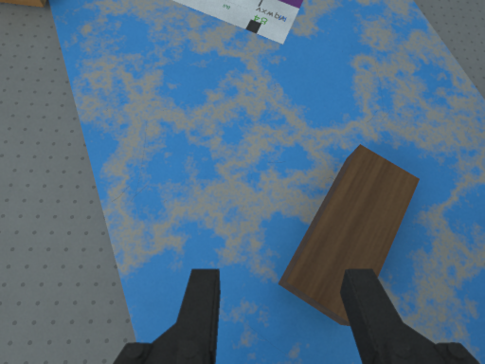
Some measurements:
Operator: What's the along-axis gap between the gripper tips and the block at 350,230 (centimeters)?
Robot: roughly 4.7 cm
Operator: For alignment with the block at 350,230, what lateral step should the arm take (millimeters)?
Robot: 42 mm right
